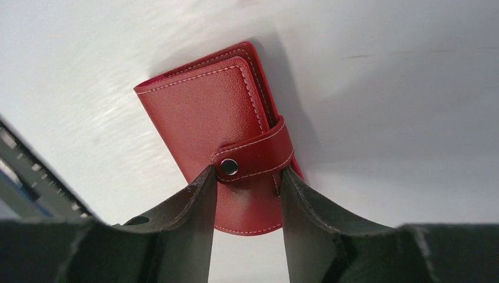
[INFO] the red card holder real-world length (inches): 4.3
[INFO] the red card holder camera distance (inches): 5.1
